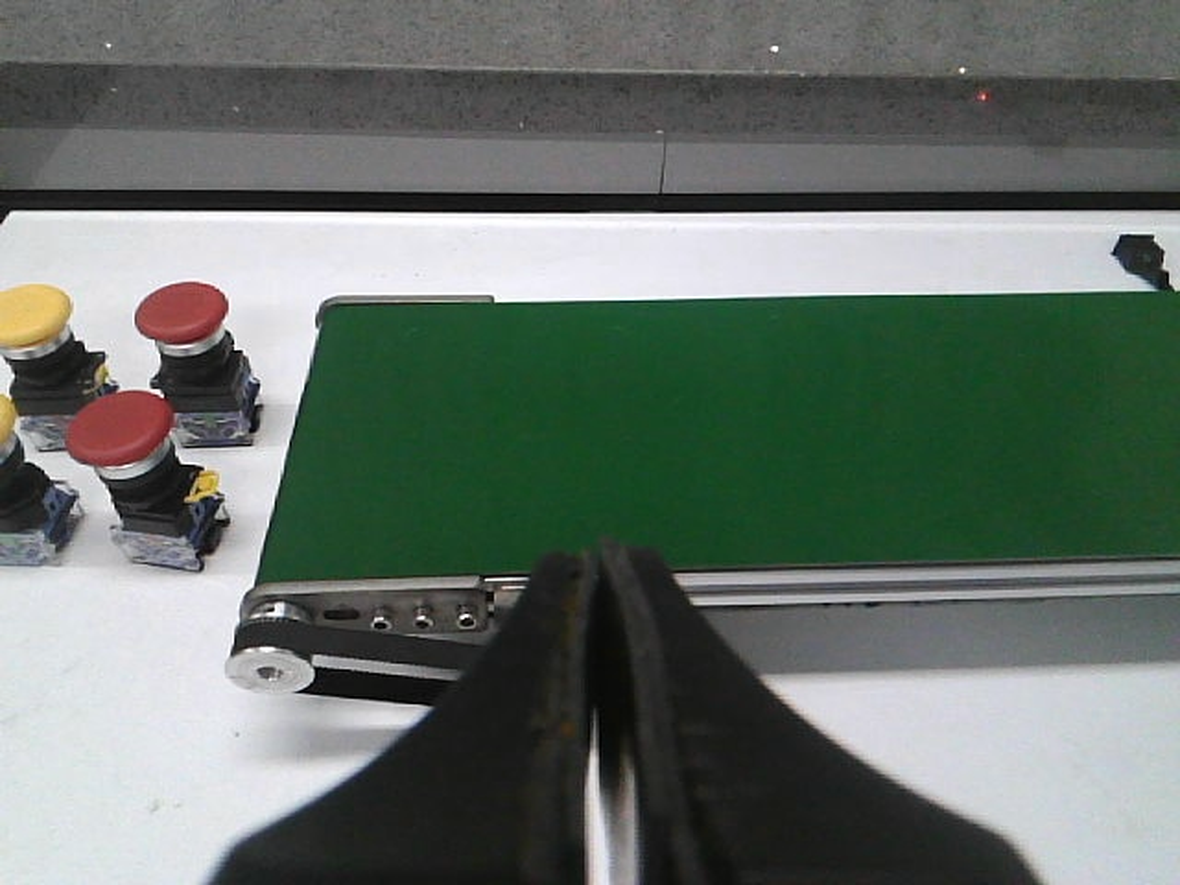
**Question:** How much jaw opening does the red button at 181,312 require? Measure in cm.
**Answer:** Around 3.7 centimeters, I'd say.

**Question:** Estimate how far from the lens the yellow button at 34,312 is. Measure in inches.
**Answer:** 15.3 inches.

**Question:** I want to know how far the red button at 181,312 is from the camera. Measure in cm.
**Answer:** I'd estimate 39.2 centimeters.

